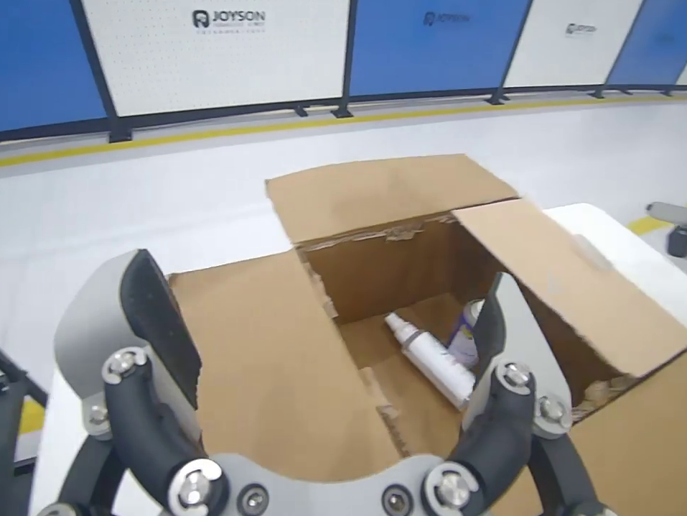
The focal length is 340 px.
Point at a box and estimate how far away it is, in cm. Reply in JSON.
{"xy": [306, 384], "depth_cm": 23.6}
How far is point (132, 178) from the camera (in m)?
1.750
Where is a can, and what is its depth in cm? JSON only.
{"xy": [463, 347], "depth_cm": 38.2}
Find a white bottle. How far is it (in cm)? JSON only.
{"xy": [421, 347], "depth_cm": 39.4}
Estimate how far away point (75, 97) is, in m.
1.832
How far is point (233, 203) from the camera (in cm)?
165.0
